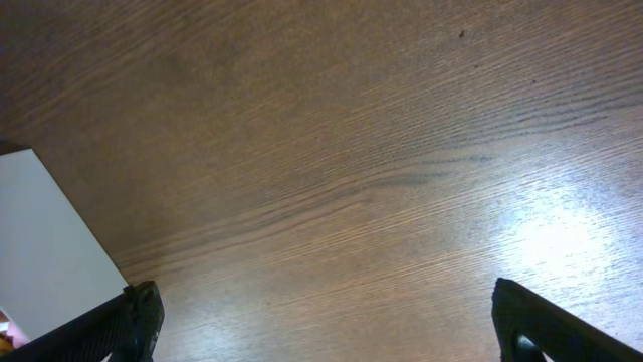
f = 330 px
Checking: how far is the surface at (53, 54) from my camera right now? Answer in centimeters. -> Roughly 26.3 cm from the viewpoint.
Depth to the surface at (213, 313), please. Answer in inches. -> Somewhere near 12.9 in.
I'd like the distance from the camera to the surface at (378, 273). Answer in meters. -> The surface at (378, 273) sits about 0.287 m away.
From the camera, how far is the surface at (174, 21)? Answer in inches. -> Estimated at 9.5 in.
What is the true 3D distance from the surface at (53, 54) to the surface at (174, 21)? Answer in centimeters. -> About 11.1 cm, straight-line.
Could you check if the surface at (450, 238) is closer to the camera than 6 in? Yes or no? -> no
